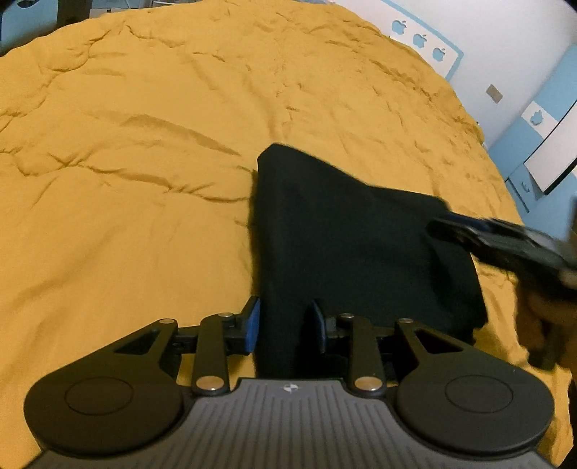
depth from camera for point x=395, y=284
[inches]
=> Approximately 7.4 inches
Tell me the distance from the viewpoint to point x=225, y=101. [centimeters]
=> Approximately 31.0 centimeters
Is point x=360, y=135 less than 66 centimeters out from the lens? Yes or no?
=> Yes
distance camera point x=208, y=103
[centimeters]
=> Approximately 29.4 centimeters
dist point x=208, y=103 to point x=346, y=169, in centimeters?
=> Approximately 19.3 centimeters
